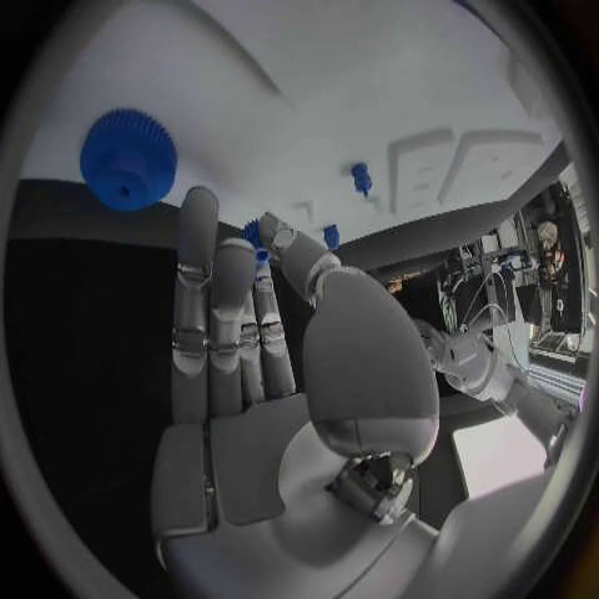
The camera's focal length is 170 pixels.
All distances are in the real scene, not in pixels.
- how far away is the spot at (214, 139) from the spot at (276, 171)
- 4.9 cm.
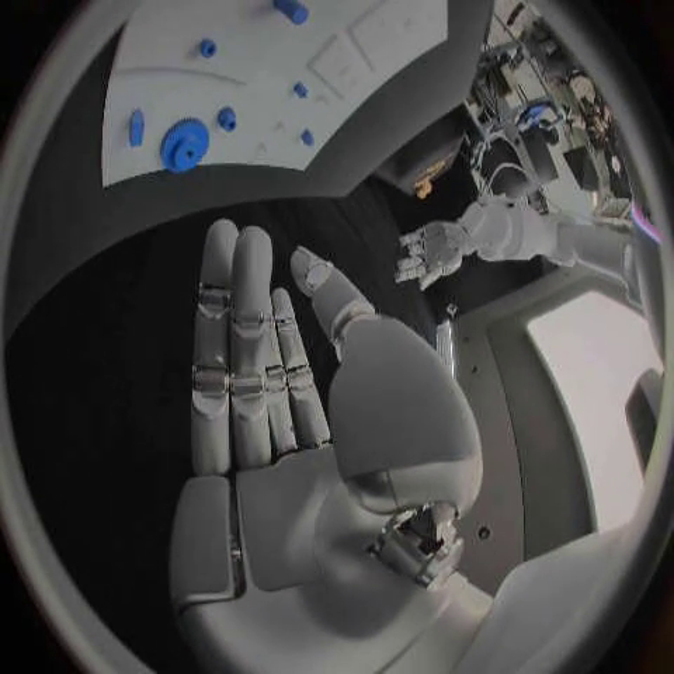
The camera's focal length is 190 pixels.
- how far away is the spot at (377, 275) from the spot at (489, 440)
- 161.3 cm.
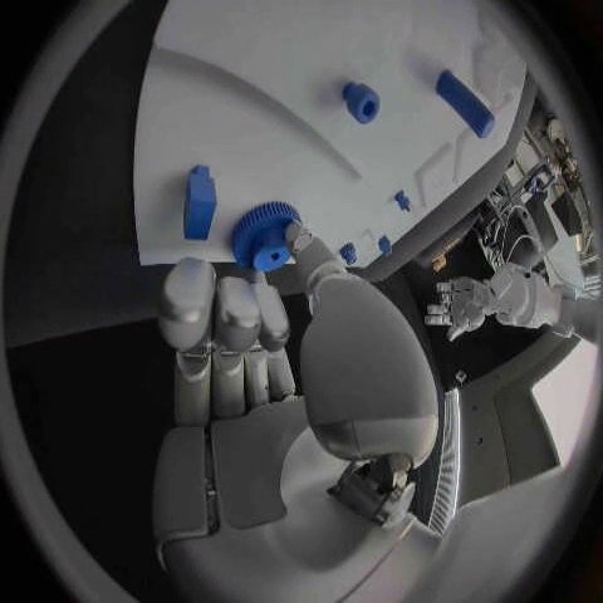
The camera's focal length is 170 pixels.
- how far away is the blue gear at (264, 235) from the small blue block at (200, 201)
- 6.3 cm.
